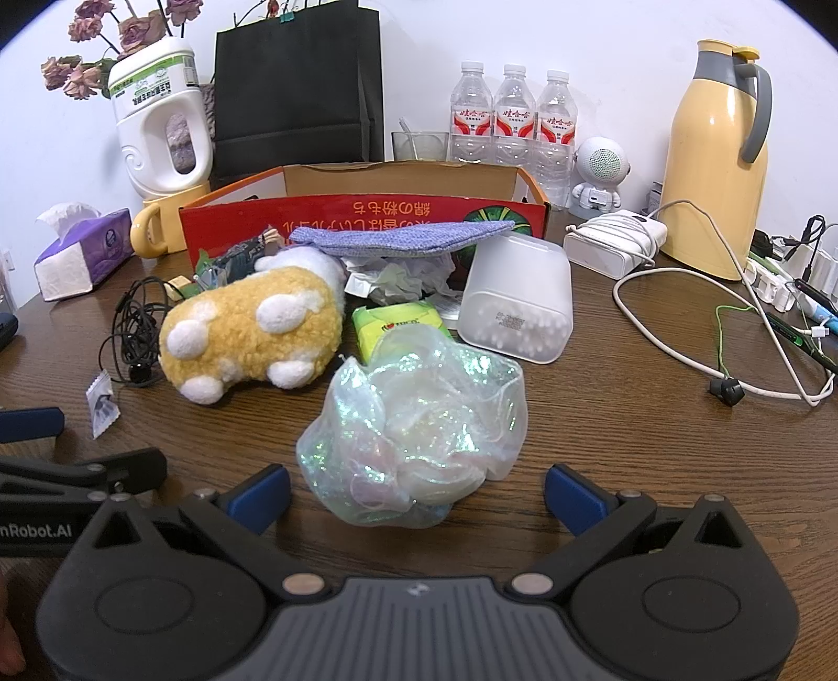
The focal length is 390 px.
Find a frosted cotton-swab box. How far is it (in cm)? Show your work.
Position in the image: (516, 299)
Edges: (467, 281), (573, 311)
Apparent span = sqrt((573 - 467)^2 + (311 - 281)^2) = 110 px
True span ≈ 6.2 cm
Depth = focal length * true span / apparent span = 390 * 6.2 / 110 = 22.0 cm
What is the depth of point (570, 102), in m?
0.429
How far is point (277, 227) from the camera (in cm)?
29.2
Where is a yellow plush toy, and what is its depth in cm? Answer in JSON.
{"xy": [252, 330], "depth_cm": 17.3}
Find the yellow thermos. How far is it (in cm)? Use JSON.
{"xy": [718, 157], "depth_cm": 29.0}
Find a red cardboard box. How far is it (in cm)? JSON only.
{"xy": [335, 210], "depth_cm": 27.8}
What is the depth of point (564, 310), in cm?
20.0
